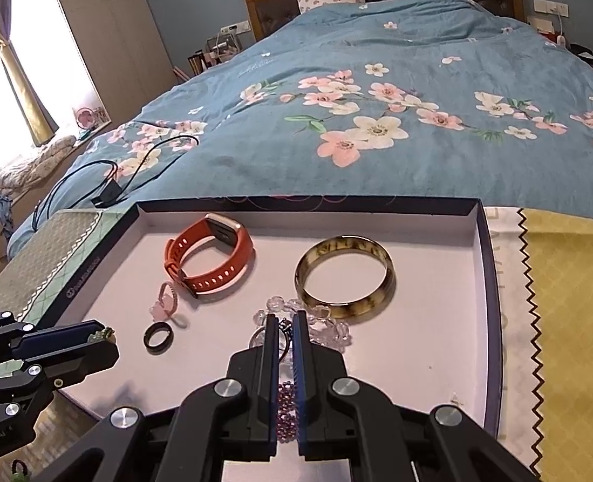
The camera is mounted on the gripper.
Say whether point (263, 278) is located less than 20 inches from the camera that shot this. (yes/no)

Yes

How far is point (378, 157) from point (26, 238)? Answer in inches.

36.6 inches

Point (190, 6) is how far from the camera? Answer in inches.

80.7 inches

